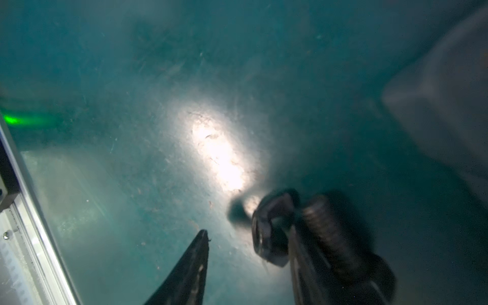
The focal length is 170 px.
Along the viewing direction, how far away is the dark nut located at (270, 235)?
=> Approximately 0.093 m
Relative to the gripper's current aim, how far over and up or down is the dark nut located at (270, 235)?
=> Right: 0.010 m, up: 0.006 m
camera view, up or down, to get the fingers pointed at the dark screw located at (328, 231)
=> Up
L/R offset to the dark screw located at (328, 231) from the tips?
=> Right: 0.034 m
